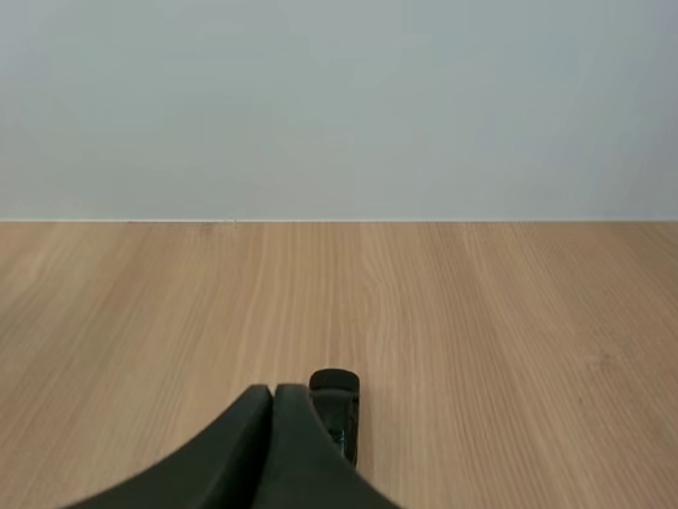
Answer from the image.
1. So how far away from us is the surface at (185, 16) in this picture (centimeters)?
~34.3 centimetres
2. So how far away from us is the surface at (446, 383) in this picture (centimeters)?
~28.6 centimetres
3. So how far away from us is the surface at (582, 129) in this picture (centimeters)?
~39.2 centimetres
